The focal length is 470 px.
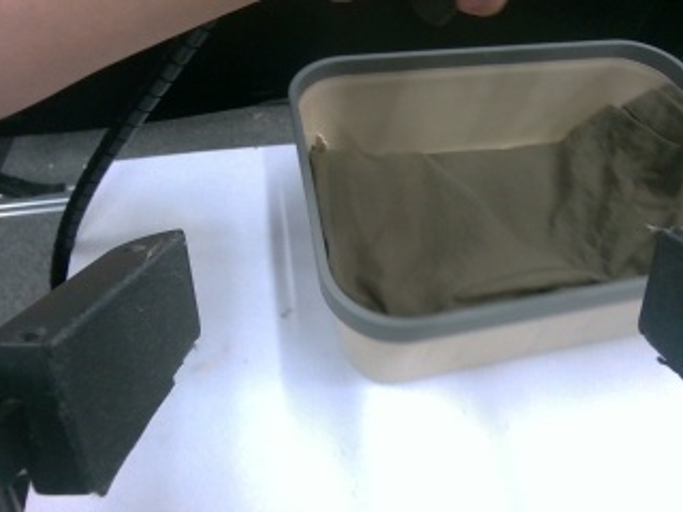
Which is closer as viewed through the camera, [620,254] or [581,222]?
[620,254]

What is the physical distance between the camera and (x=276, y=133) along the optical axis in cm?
136.2

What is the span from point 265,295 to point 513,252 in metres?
0.154

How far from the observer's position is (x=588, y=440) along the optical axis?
243mm

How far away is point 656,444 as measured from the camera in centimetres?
24.0

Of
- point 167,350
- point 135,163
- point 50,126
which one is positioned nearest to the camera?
point 167,350

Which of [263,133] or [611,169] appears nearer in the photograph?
[611,169]

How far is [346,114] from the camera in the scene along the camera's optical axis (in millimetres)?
318

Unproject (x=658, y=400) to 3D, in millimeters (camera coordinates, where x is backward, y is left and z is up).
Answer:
(-254, -186, -85)

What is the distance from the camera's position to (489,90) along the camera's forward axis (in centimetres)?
32.0

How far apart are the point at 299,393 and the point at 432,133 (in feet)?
0.671

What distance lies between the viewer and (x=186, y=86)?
126.0 centimetres

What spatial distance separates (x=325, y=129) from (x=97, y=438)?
27.6cm

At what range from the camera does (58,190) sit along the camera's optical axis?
1.251 metres

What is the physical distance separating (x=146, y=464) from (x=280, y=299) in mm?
112

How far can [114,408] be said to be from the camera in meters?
0.071

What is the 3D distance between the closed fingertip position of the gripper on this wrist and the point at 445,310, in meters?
0.129

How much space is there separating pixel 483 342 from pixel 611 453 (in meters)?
0.101

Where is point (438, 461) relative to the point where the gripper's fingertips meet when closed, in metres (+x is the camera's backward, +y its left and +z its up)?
(-0.128, -0.032, -0.102)

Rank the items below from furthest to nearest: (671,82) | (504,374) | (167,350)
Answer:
1. (671,82)
2. (504,374)
3. (167,350)

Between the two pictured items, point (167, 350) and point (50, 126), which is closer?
point (167, 350)

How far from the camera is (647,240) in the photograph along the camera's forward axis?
0.244 metres

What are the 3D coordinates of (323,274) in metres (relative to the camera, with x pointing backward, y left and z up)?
(-0.202, 0.007, -0.008)

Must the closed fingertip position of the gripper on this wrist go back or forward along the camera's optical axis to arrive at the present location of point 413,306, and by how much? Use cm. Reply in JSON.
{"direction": "forward", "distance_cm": 12.8}

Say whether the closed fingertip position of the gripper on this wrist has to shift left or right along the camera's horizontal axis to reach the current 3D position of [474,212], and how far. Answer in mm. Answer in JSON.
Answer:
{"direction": "right", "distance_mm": 65}

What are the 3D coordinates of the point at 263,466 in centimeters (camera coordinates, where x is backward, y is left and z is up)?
(-24.1, 3.9, -10.7)

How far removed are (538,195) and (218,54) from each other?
1094 millimetres
